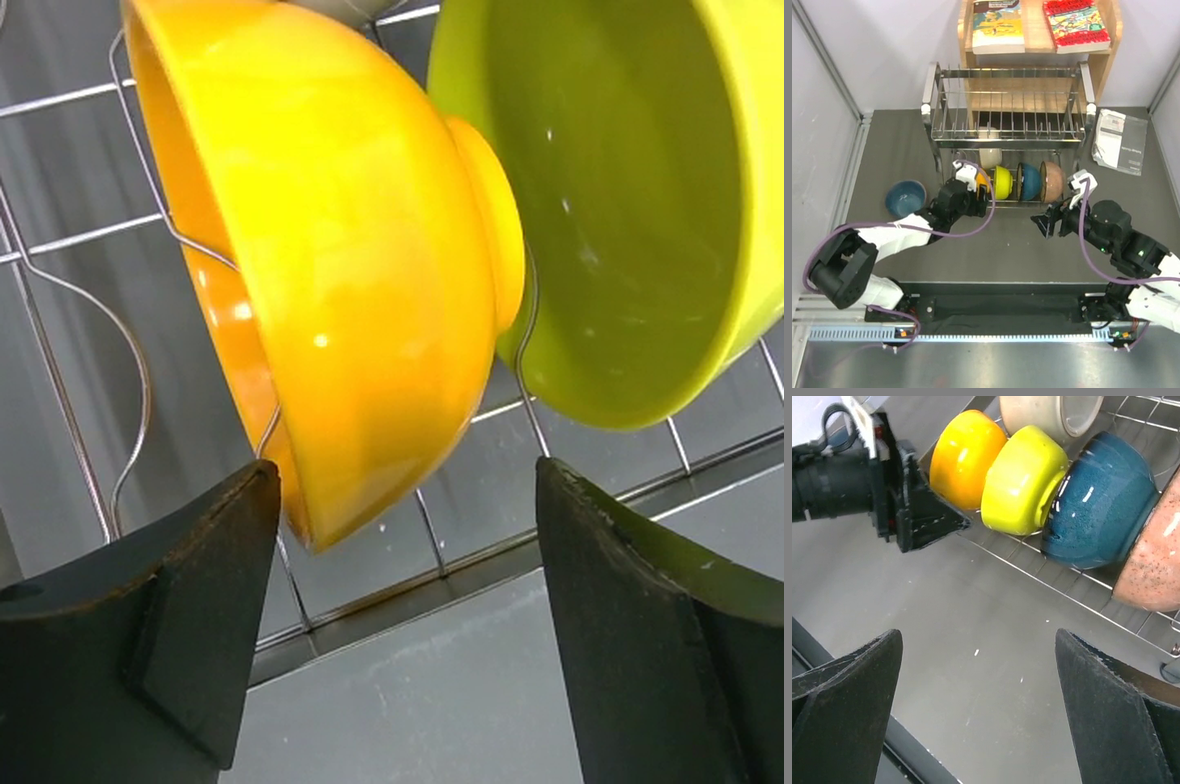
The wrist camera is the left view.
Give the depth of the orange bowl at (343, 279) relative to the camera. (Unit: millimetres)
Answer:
94
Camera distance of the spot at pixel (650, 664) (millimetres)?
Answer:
78
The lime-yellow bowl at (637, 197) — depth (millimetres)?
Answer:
164
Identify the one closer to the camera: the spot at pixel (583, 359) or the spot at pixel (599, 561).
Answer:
spot at pixel (599, 561)
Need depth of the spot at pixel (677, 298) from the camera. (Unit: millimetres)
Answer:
160
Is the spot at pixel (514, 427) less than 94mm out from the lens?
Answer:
Nope
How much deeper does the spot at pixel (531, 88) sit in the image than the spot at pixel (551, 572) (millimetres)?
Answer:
35
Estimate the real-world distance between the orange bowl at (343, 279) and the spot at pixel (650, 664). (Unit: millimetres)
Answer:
65
